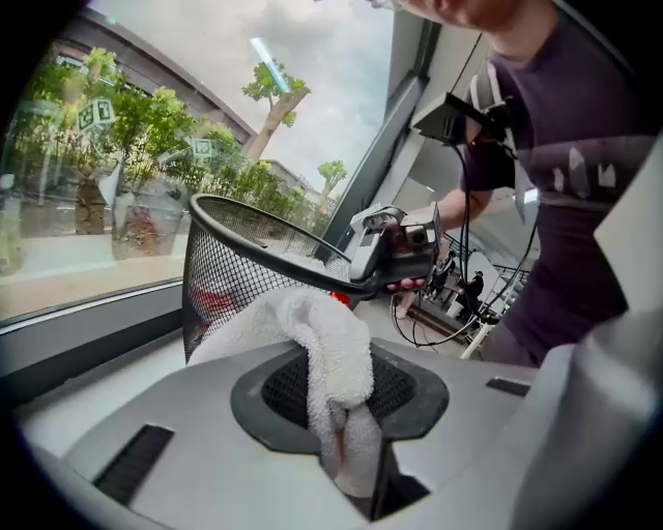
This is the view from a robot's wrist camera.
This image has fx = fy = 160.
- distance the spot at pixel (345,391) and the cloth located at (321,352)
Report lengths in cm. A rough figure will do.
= 3
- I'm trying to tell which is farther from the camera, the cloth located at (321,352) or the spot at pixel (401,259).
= spot at pixel (401,259)
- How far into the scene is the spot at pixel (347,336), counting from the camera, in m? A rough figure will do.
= 0.10
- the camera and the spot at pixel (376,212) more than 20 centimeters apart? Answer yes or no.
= Yes
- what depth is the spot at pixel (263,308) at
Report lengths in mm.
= 107
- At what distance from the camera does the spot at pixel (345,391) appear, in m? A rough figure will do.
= 0.08
